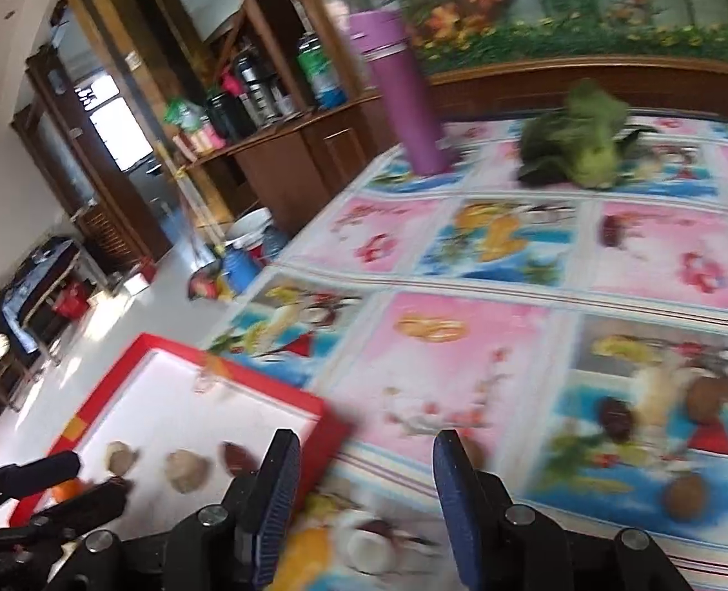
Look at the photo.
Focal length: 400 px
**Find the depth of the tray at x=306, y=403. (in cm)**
~22.0 cm

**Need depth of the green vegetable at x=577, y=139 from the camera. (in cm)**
~29.5 cm

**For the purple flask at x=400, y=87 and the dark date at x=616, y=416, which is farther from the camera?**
the purple flask

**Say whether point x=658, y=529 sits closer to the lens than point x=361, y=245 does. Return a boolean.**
true

